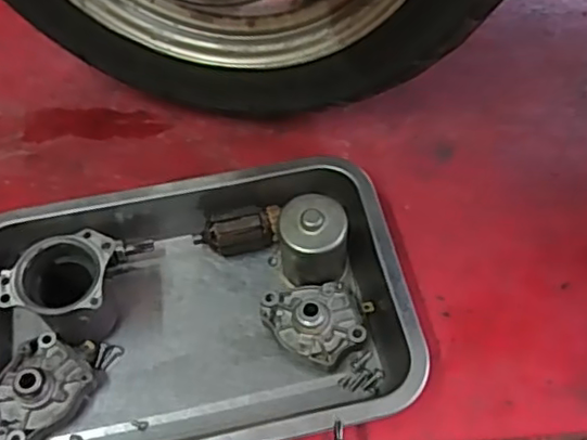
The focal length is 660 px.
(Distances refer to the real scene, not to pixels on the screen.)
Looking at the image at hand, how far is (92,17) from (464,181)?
0.333m

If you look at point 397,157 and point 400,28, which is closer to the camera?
point 400,28

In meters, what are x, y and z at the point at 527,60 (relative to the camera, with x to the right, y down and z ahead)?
(0.226, -0.154, 0.634)

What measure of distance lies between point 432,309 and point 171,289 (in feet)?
0.668

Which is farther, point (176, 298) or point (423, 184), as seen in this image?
point (423, 184)

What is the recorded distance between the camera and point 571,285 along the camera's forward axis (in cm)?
51.9

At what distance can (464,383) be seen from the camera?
475 millimetres

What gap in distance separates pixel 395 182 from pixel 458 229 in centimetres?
6.7

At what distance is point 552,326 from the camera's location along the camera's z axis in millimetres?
499

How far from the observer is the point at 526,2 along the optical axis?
67.3 centimetres

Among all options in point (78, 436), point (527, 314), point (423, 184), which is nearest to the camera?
point (78, 436)

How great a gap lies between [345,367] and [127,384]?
0.158 m

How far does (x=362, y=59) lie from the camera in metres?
0.504

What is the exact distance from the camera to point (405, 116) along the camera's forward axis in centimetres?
60.5

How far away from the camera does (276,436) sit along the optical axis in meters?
0.410

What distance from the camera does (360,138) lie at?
0.593 metres

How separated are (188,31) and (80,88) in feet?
0.463

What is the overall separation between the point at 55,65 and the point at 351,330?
0.382m

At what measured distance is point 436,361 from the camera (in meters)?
0.486

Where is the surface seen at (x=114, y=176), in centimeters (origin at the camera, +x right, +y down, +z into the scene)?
(-15.3, -3.7, 57.1)

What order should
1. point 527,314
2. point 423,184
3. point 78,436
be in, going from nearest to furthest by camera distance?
point 78,436 → point 527,314 → point 423,184

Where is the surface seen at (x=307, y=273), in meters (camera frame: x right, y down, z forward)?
(0.011, 0.040, 0.484)
